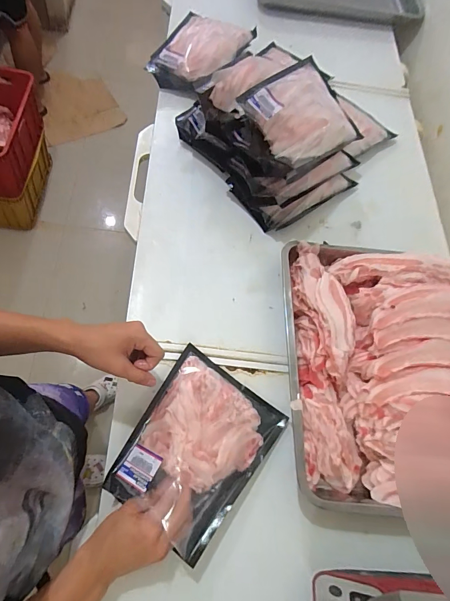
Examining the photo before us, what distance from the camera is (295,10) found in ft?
3.504

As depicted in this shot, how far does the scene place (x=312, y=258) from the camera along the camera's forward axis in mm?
686

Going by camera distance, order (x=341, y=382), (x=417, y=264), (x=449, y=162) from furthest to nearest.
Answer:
(x=449, y=162)
(x=417, y=264)
(x=341, y=382)

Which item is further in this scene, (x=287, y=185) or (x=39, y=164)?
(x=39, y=164)

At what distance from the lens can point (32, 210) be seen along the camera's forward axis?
159.3 centimetres

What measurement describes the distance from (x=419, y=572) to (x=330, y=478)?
0.151 m

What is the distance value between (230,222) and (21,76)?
1.423m

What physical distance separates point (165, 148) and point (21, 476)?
67.6 cm

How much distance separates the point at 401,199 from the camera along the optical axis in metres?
0.826

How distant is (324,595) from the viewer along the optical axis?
18.81 inches

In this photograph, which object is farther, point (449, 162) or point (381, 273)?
point (449, 162)

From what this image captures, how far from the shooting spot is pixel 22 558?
1.176ft

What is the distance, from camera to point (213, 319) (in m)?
0.632

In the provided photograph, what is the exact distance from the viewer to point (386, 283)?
0.655 meters

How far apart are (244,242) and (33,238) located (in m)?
1.438

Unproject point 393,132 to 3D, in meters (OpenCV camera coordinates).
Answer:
(0.375, -0.395, 0.905)

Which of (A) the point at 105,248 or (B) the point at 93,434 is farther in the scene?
(A) the point at 105,248

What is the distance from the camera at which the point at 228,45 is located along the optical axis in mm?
815

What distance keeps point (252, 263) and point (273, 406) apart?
26.7cm

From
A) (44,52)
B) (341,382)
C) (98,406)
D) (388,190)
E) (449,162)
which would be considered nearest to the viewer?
(341,382)

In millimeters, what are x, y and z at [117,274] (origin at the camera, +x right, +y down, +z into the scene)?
(-615, -148, 1840)

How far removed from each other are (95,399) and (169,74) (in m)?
1.195

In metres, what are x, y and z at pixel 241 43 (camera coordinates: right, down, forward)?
(0.025, -0.604, 0.837)
